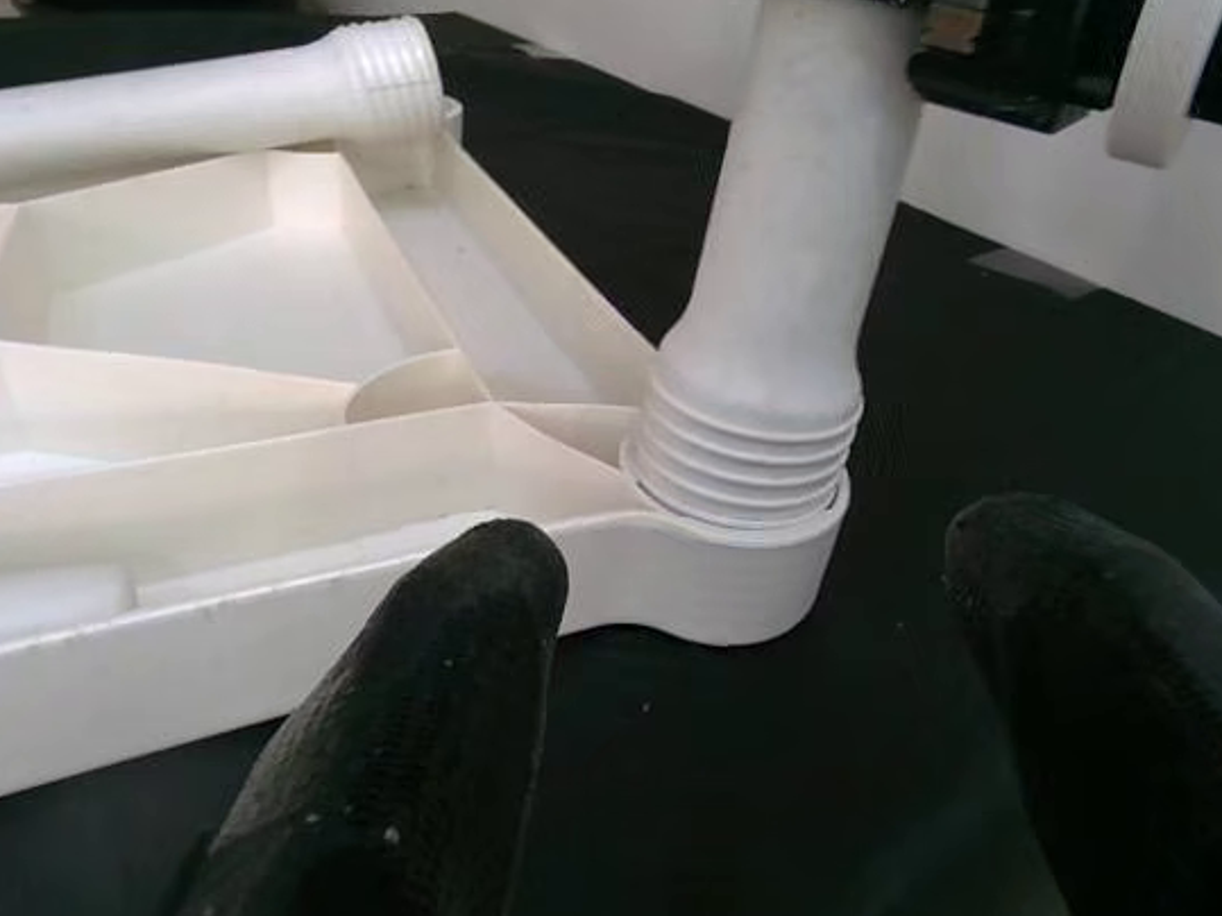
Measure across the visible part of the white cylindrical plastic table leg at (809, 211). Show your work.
Real span ≈ 12.0 cm
Endpoints: (715, 521), (873, 3)
Apparent span = sqrt((873 - 715)^2 + (521 - 3)^2) = 542 px
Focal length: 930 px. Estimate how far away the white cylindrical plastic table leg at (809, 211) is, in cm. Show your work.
Distance = focal length * real span / apparent span = 930 * 12.0 / 542 = 20.6 cm
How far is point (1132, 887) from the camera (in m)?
0.067
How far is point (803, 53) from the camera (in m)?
0.184
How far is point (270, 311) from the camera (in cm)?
35.0
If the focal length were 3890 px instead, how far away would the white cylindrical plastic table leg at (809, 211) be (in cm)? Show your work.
Distance = focal length * real span / apparent span = 3890 * 12.0 / 542 = 86.1 cm
